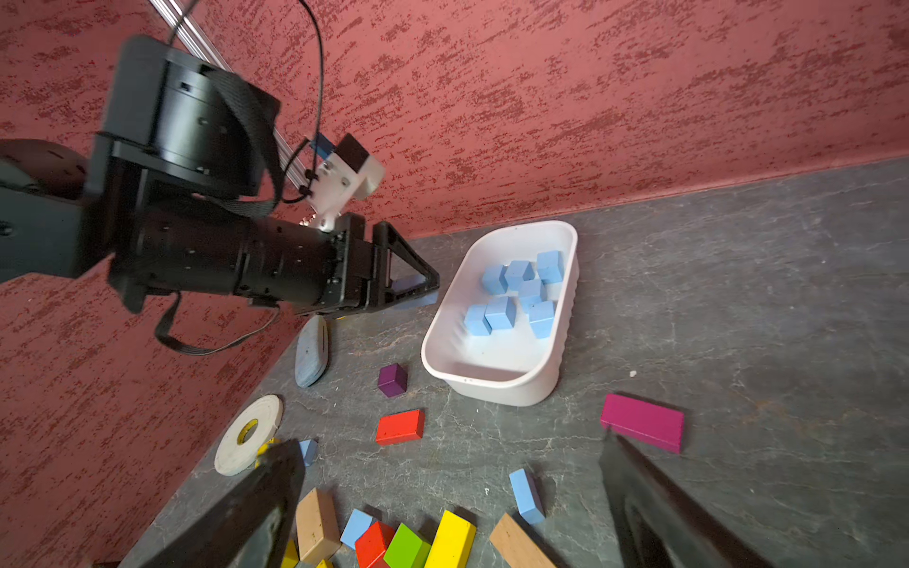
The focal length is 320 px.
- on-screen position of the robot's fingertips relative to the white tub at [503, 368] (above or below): Below
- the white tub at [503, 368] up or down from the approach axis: Down
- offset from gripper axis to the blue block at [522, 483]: Right 6.2 cm; down 18.3 cm
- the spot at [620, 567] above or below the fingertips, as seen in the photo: Below
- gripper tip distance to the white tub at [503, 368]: 31.6 cm
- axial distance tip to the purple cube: 27.7 cm
